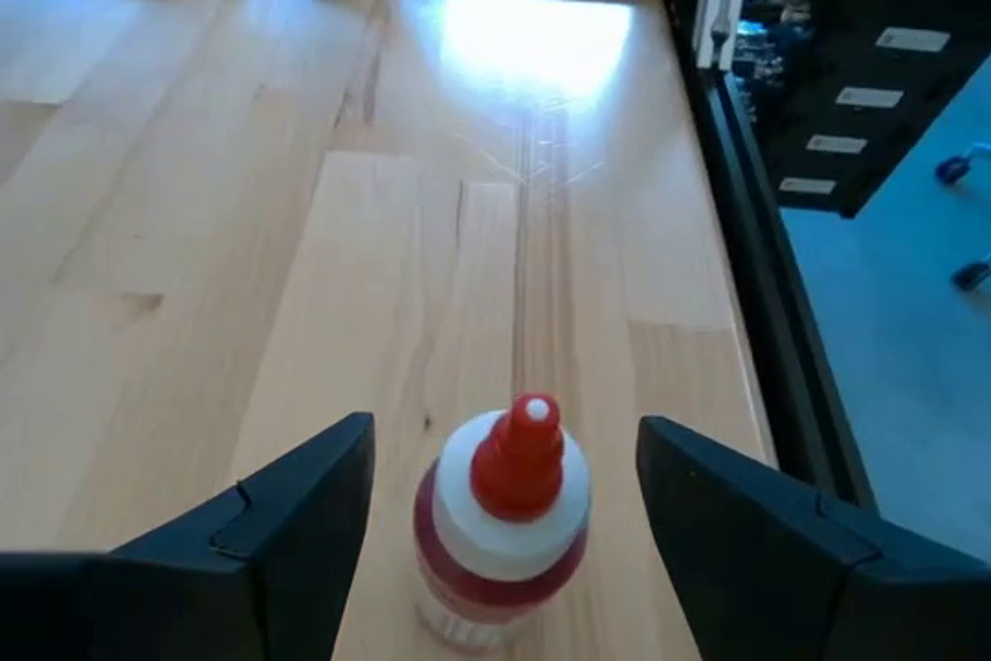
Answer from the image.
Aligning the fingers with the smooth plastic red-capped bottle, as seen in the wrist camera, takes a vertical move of 0.1 centimetres down.
